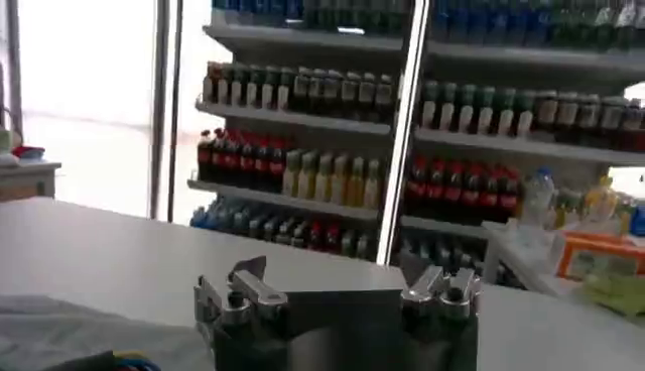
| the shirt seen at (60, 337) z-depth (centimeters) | 35 |
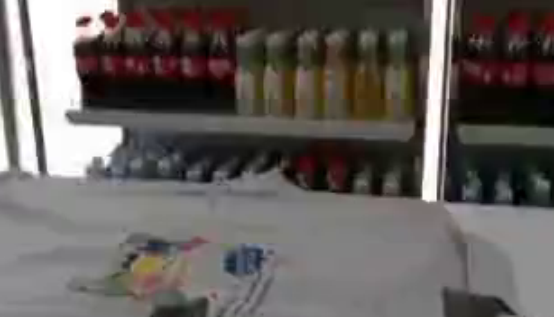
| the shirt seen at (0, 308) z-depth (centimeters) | 38 |
